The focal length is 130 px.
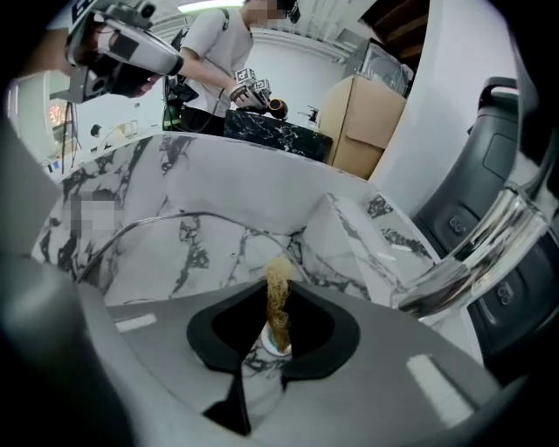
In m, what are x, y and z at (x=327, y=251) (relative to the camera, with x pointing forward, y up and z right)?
(0.178, -0.045, 0.070)

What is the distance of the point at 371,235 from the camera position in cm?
15.9

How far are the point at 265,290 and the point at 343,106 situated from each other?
682mm

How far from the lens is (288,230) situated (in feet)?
0.958

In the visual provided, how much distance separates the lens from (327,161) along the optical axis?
605 mm

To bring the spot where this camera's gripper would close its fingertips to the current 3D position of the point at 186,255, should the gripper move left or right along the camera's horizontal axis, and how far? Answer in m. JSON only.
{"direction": "left", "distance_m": 0.151}

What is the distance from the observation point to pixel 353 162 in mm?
531

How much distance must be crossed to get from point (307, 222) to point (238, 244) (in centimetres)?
14.6

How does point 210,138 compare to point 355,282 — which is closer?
point 355,282

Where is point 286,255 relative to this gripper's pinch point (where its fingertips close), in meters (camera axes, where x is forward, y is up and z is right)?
(0.155, -0.021, 0.024)

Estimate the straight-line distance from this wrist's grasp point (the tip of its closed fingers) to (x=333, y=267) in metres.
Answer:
0.091

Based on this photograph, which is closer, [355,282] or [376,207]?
[355,282]

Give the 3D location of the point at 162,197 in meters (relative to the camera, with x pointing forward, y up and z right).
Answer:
(0.220, 0.045, -0.243)

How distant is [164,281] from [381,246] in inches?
12.24

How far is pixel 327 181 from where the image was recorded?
21.2 cm

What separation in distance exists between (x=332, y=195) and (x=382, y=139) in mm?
497

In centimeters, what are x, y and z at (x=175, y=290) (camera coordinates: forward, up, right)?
(14.9, -10.4, -15.1)

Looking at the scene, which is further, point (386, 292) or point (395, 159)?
point (395, 159)

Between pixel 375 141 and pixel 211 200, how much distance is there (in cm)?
64.2

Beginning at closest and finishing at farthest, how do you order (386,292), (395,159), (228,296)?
1. (228,296)
2. (386,292)
3. (395,159)

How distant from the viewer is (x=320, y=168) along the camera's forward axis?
19.8 cm

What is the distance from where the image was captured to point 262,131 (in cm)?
53.2

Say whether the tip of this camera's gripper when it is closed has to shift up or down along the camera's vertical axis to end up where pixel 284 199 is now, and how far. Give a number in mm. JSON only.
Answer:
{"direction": "up", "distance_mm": 89}

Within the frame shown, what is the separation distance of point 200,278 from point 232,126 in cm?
62.9

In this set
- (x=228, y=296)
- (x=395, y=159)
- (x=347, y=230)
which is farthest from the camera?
(x=395, y=159)

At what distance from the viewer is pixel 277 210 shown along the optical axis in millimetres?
256

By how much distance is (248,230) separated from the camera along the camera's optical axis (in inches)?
11.07
